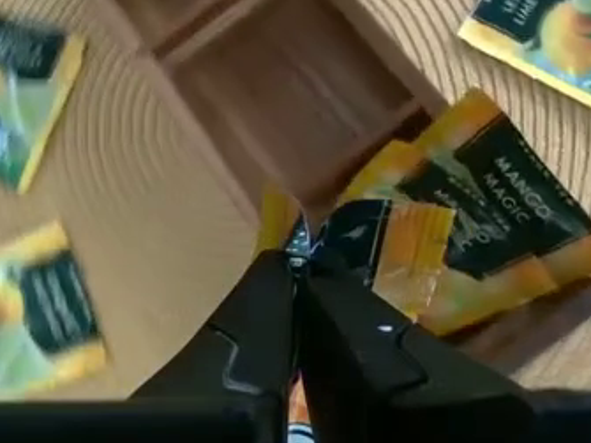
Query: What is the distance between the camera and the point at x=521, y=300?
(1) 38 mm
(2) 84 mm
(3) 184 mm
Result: 3
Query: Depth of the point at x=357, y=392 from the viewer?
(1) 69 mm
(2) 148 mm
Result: 1
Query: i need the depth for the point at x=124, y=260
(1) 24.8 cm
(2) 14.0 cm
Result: 1
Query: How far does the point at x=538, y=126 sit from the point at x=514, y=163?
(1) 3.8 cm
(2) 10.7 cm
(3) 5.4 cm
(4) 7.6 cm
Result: 4
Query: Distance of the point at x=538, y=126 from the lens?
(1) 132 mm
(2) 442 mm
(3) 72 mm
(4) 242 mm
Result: 4
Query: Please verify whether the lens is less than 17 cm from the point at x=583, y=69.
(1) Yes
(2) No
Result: 2
